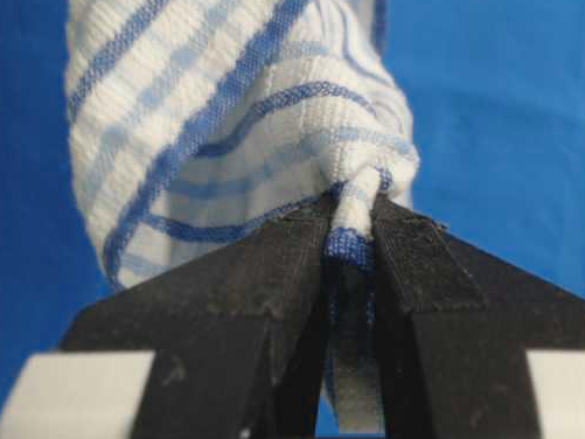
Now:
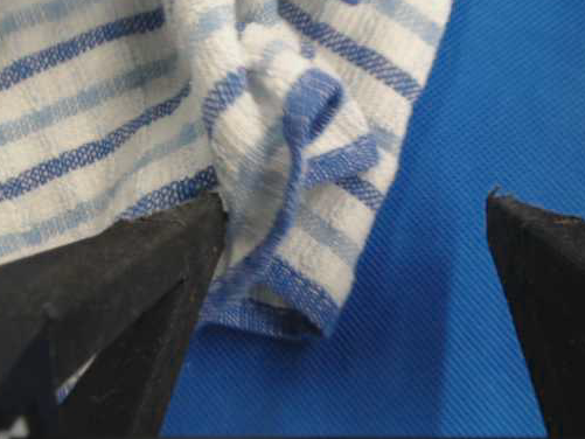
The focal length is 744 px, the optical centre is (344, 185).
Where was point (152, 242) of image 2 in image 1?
on the gripper
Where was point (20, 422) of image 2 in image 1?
on the gripper
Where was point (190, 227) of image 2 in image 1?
on the gripper
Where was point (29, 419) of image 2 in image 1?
on the gripper
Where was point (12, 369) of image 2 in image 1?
on the gripper
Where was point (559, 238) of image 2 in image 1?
on the gripper
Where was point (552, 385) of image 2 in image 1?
on the gripper
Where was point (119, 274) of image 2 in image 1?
on the gripper
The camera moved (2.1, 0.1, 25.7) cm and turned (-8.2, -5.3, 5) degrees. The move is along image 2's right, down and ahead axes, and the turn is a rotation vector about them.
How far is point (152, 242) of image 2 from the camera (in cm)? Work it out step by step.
In image 1: it moves with the camera, so can't triangulate
Estimated depth ≈ 12.6 cm
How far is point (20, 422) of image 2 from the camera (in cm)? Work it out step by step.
In image 1: it moves with the camera, so can't triangulate
Estimated depth ≈ 8.8 cm
